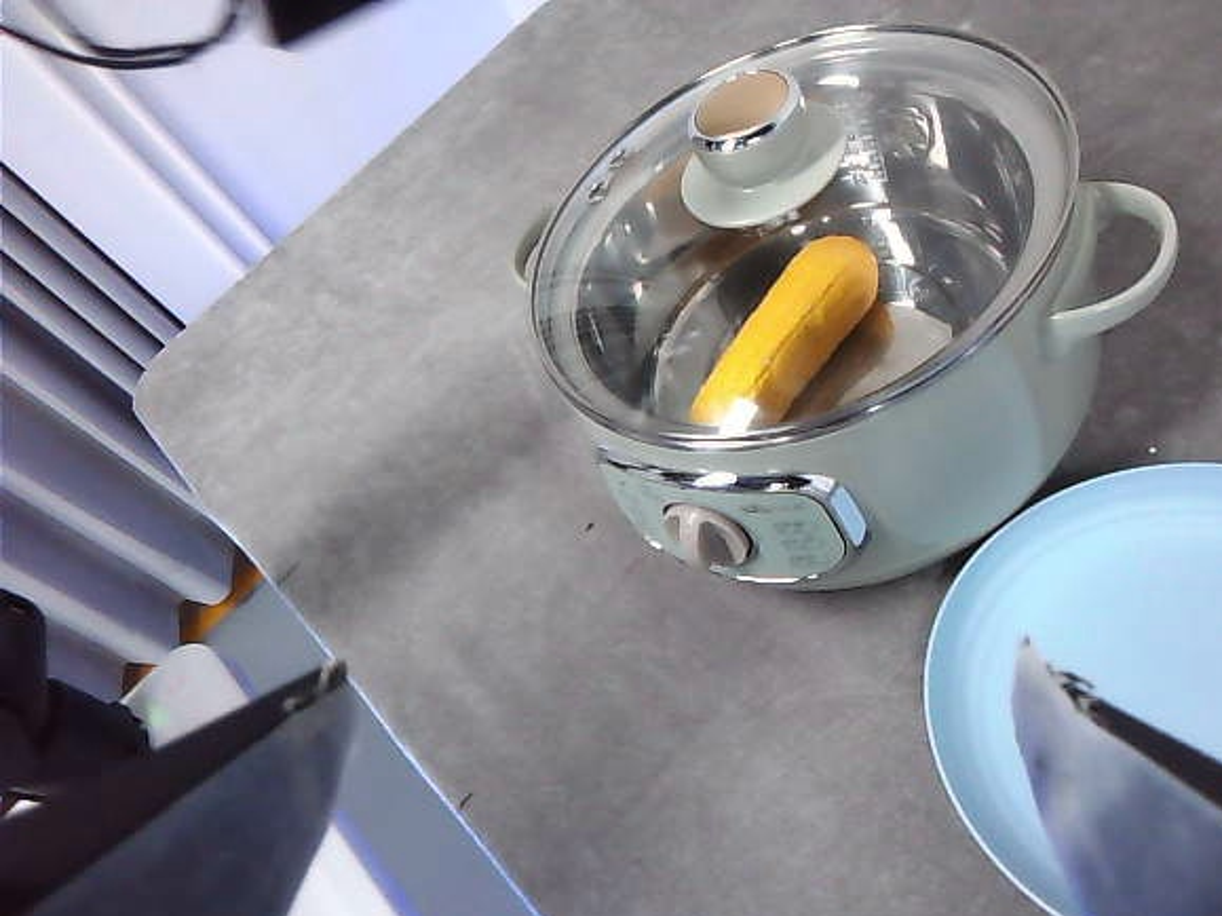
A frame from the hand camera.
[INFO] width (the steamer) (mm): 246
[INFO] depth to the plate (mm): 382
[INFO] the yellow-orange corn/the steamer farther from lens: yellow-orange corn
